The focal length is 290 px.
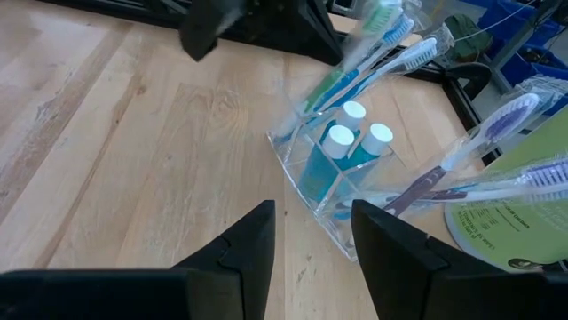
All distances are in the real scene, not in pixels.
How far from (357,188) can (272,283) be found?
4.41 inches

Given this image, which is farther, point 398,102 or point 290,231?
point 398,102

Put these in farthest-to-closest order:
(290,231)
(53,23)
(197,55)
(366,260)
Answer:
(53,23), (290,231), (197,55), (366,260)

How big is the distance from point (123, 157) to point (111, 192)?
4.1 centimetres

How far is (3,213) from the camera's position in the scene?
23.3 centimetres

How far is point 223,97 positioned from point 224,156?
9.8 centimetres

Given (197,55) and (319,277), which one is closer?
(197,55)

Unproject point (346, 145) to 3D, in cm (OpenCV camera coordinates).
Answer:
(5.1, -1.3, 23.8)

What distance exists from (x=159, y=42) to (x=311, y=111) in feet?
0.880

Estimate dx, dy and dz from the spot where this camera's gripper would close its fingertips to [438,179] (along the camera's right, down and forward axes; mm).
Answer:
(95, -6, 88)

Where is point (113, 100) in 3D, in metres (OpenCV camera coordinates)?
(-0.201, -0.070, 0.331)

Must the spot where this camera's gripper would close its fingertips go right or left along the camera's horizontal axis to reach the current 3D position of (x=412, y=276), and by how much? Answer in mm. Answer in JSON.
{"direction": "right", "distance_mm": 18}

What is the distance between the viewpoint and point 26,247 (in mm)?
221

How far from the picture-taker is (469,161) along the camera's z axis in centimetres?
17.6

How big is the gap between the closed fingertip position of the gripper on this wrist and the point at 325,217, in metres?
0.198

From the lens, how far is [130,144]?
0.986ft

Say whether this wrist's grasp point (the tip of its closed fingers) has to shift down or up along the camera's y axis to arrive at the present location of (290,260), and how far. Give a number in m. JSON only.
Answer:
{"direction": "down", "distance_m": 0.072}

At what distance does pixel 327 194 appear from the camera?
275mm

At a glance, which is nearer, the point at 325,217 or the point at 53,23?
the point at 325,217

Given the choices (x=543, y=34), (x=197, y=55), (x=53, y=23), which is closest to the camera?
(x=197, y=55)

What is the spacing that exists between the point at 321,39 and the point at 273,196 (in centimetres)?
15.9

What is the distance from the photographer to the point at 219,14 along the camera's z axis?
160mm

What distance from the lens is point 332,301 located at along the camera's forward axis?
0.817ft

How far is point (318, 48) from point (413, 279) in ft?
0.690

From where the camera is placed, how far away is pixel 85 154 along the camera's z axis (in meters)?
0.282

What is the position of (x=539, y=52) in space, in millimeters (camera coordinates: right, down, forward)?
(2216, -947, 2479)

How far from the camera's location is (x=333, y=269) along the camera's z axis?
0.876ft
